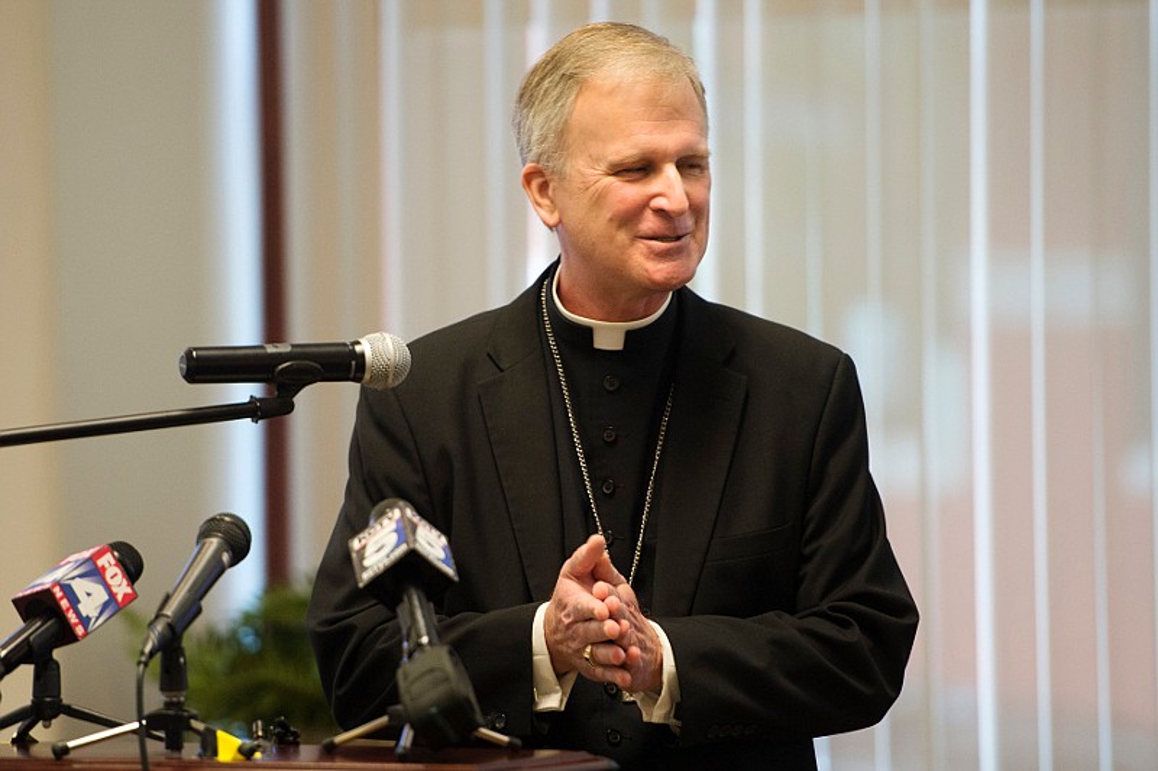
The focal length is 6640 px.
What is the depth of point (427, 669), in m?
4.917
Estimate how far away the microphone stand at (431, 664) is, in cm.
487.6
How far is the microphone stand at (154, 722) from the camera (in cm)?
499.0
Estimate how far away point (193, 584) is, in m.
4.981
